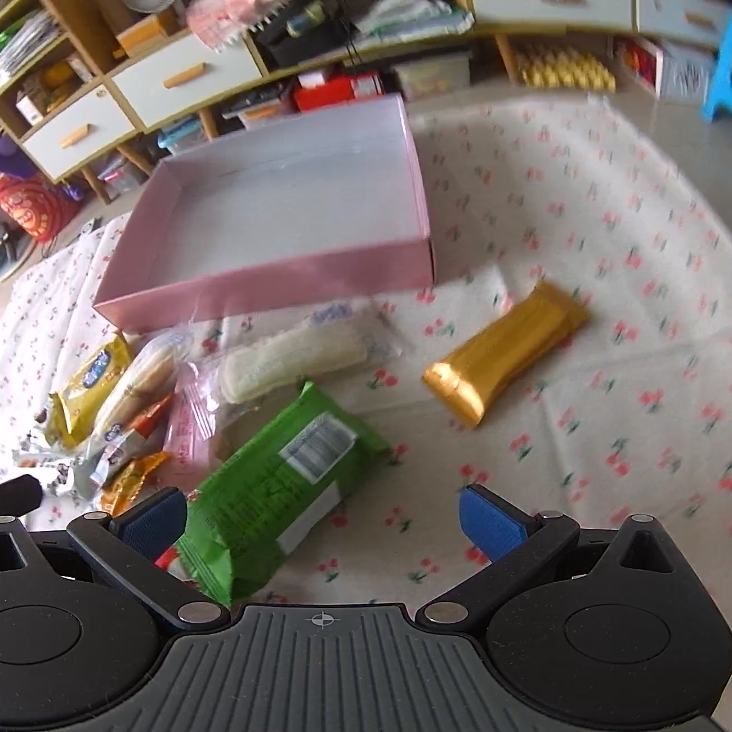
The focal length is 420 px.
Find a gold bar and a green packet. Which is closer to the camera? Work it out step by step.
Gold bar: at (506, 352), depth ≈ 20.8 cm
Green packet: at (267, 501), depth ≈ 16.9 cm
Depths: 16.9 < 20.8
Closer to the camera: green packet
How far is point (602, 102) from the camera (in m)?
0.276
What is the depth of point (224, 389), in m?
0.231
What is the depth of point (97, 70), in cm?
73.1
